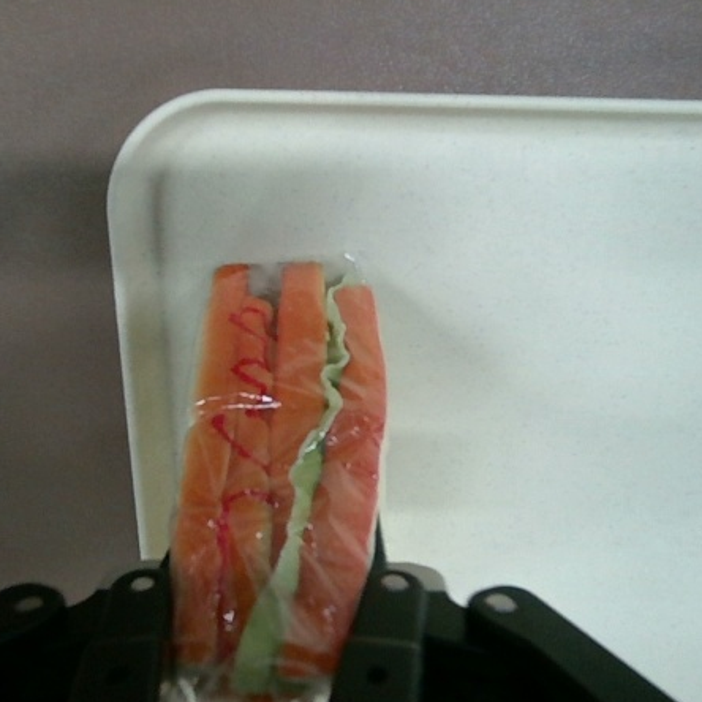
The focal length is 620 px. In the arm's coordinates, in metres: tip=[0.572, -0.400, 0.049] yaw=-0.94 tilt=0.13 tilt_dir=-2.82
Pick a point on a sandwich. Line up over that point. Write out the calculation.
Sandwich: at (282, 471)
Where the gripper would land: (302, 451)
Gap right in the image ≈ 0.002 m
Gap up in the image ≈ 0.032 m (measured in the arm's xy plane; from this camera angle, the point appears below the landing spot)
Image right, in the arm's axes = (cos(yaw), sin(yaw)) = (cos(-0.94), sin(-0.94)) = (0.590, -0.808)
Image up, in the arm's axes = (-sin(yaw), cos(yaw)) = (0.808, 0.590)
Move = gap right × image right + gap up × image up = 0.002 × (0.590, -0.808) + 0.032 × (0.808, 0.590) = (0.027, 0.017) m
Goal = tip + move = (0.572, -0.400) + (0.027, 0.017) = (0.599, -0.383) m
Length of the move = √(0.027² + 0.017²) = 0.032 m
Lined up before moving (within 0.02 m)? 0.032 ≥ 0.02, so no
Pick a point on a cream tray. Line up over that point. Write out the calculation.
Cream tray: at (582, 345)
Where the gripper would land: (302, 451)
Gap right in the image ≈ 0.090 m
Gap up in the image ≈ 0.040 m
Image right, in the arm's axes = (cos(yaw), sin(yaw)) = (cos(-0.94), sin(-0.94)) = (0.590, -0.808)
Image up, in the arm's axes = (-sin(yaw), cos(yaw)) = (0.808, 0.590)
Move = gap right × image right + gap up × image up = 0.090 × (0.590, -0.808) + 0.040 × (0.808, 0.590) = (0.085, -0.049) m
Goal = tip + move = (0.572, -0.400) + (0.085, -0.049) = (0.657, -0.449) m
Length of the move = √(0.085² + (-0.049)²) = 0.098 m
Lined up before moving (within 0.02 m)? 0.098 ≥ 0.02, so no
